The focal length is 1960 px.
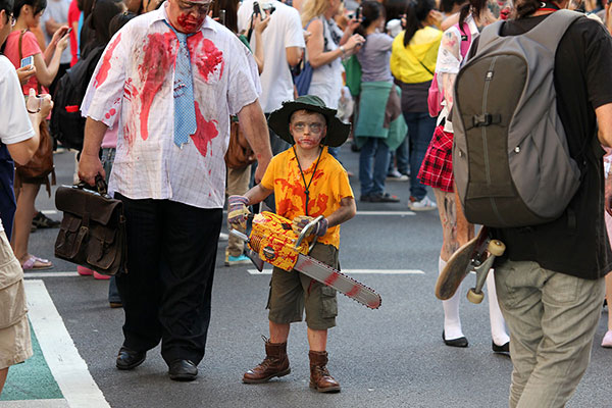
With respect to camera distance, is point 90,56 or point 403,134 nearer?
point 90,56

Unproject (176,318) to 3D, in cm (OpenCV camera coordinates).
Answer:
(-68, 60, 1031)

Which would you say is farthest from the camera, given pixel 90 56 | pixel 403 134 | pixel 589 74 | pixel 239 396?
pixel 403 134

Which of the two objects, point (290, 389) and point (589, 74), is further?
point (290, 389)

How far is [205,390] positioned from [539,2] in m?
3.62

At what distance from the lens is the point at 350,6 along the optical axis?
127 feet

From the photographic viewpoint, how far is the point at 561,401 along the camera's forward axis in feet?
23.5

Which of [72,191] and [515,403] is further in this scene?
[72,191]

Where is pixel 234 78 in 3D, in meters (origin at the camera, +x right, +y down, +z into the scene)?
(-0.37, -0.65, 10.16)

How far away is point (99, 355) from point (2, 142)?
3.14m

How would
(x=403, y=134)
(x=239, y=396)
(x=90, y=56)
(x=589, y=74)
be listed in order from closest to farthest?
(x=589, y=74), (x=239, y=396), (x=90, y=56), (x=403, y=134)

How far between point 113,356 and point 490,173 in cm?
467

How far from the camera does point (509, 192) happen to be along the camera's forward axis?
6.85 meters

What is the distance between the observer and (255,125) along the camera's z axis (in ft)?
34.0

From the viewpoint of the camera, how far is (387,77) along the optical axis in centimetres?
2246

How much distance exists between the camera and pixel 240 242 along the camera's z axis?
16.2m

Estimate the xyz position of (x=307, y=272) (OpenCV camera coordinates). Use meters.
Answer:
(0.01, 0.34, 9.66)

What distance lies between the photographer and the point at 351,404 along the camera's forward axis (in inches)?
383

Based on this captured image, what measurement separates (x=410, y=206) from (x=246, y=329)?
9761 mm

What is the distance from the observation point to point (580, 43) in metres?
6.82

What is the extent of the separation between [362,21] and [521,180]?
1551 centimetres

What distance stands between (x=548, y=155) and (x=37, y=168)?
880 cm

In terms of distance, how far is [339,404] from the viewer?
973 centimetres
